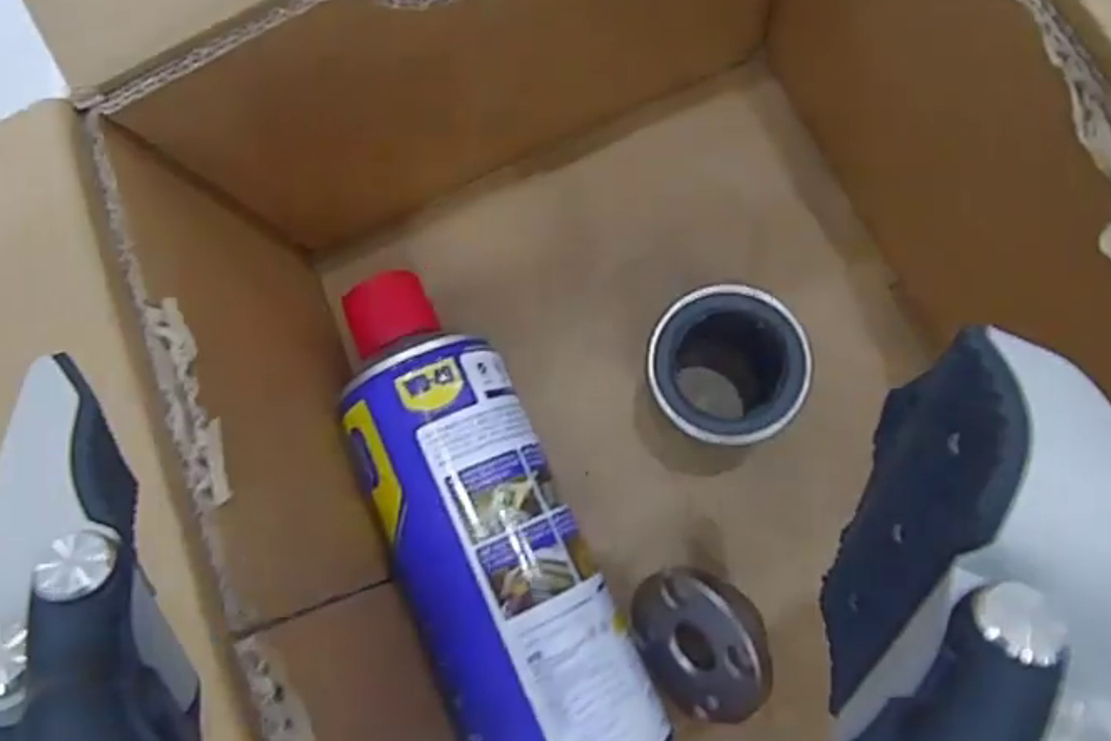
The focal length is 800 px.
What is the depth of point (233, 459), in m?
0.208
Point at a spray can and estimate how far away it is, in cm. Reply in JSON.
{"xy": [551, 696], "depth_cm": 24.6}
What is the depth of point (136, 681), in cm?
7.7
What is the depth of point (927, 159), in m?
0.247
